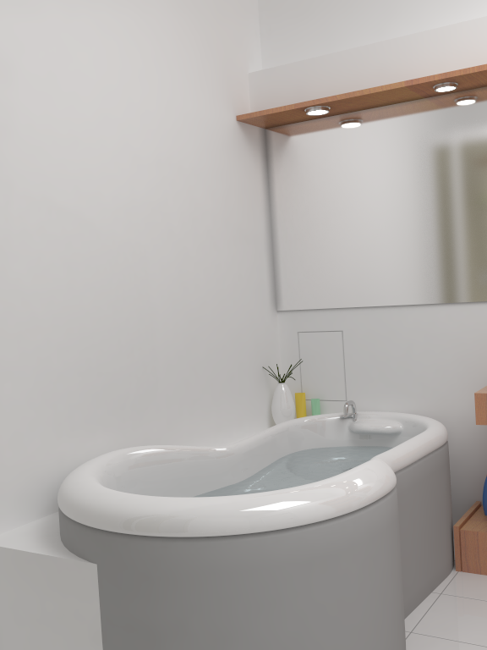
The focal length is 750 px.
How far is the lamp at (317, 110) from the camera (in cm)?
329.1
